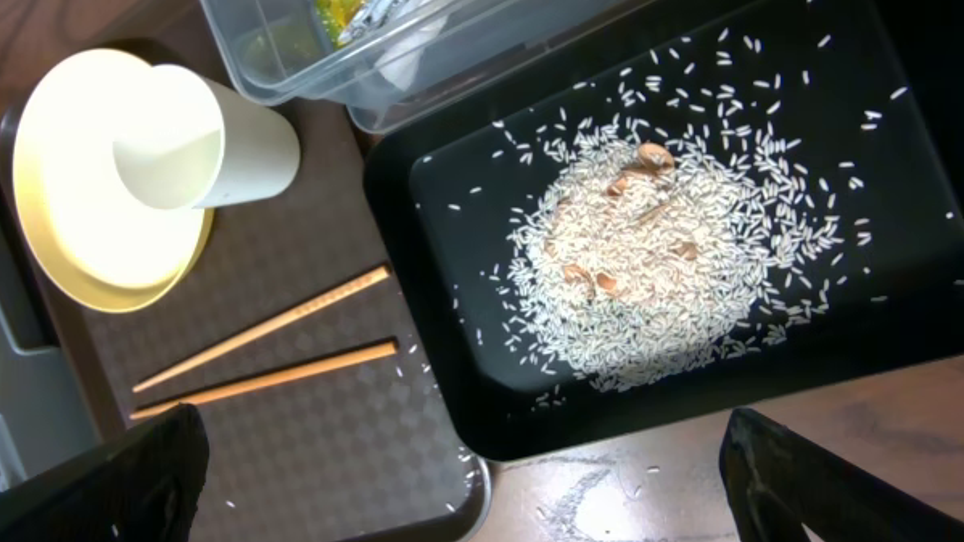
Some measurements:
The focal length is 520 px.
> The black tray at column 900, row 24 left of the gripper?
No
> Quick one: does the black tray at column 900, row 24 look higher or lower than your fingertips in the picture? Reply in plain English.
In the picture, the black tray at column 900, row 24 appears higher than the fingertips.
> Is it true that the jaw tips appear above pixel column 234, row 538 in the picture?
Yes.
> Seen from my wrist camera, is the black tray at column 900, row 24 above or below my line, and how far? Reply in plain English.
Just 0.071 metres up.
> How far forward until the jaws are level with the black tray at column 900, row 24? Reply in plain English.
I'd say 0.186 metres.
